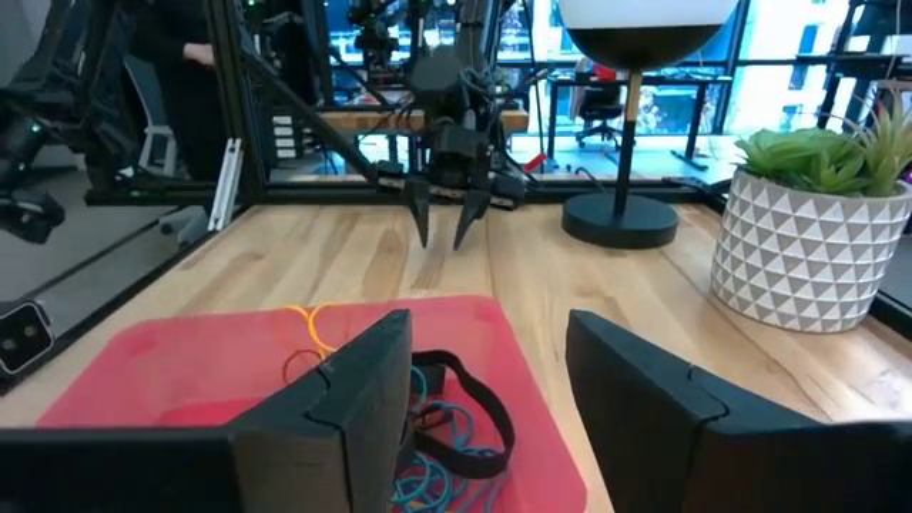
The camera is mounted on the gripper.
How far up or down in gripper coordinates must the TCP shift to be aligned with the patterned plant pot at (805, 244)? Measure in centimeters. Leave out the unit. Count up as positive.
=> -6.8
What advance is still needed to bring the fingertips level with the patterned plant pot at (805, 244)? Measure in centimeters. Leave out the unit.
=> 26.0
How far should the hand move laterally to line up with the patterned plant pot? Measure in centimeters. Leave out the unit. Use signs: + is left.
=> -27.8
